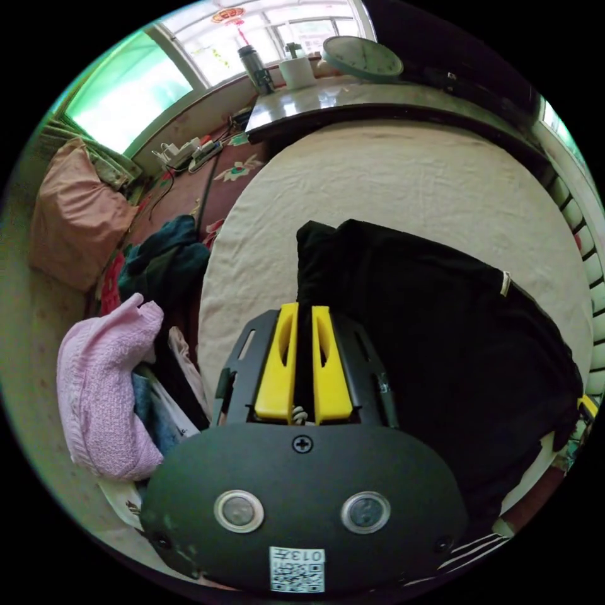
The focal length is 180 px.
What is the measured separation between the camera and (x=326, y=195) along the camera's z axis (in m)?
0.295

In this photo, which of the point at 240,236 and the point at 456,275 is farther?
the point at 240,236

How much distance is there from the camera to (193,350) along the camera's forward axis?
1.287ft

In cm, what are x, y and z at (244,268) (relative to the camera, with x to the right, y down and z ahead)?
(-11.0, -7.1, 30.5)

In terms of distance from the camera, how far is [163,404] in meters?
0.239

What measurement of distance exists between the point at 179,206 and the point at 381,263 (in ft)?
2.659

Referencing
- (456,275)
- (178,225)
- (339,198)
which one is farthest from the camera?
(178,225)

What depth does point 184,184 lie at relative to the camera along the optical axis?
609 millimetres

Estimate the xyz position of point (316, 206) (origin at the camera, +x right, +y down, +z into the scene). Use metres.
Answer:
(0.021, -0.186, 0.294)

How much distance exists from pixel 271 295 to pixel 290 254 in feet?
0.242

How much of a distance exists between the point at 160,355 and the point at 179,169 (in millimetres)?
995

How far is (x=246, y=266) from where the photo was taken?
30.5cm

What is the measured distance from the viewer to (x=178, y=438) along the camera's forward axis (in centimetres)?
20.4

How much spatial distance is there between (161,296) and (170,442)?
1.109ft

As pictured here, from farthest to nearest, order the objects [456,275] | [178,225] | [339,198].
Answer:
[178,225] → [339,198] → [456,275]

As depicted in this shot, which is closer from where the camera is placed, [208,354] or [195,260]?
[208,354]

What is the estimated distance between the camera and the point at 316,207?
0.294m

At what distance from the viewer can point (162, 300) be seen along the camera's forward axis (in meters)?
0.371

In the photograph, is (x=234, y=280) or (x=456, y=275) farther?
(x=234, y=280)

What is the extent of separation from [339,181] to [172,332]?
1.725ft

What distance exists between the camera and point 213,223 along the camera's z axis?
18.41 inches

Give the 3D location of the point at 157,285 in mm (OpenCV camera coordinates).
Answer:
(-371, -56, 351)

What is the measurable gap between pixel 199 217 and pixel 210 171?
0.282 meters
